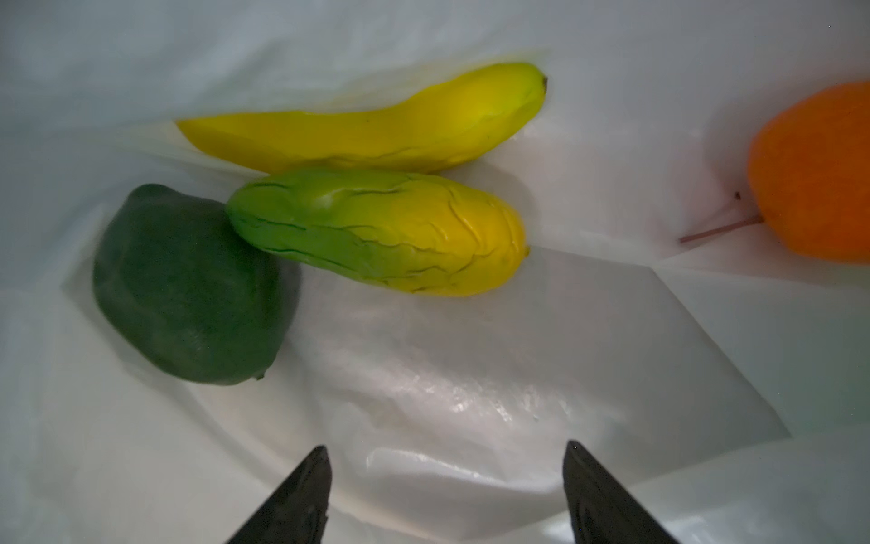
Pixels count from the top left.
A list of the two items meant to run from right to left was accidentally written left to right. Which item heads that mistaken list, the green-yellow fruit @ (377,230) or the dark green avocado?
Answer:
the dark green avocado
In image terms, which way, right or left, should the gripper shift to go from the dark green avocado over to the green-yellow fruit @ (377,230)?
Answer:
right
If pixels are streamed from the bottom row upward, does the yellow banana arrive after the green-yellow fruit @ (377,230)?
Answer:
yes
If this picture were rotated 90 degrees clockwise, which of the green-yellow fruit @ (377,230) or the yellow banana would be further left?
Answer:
the green-yellow fruit
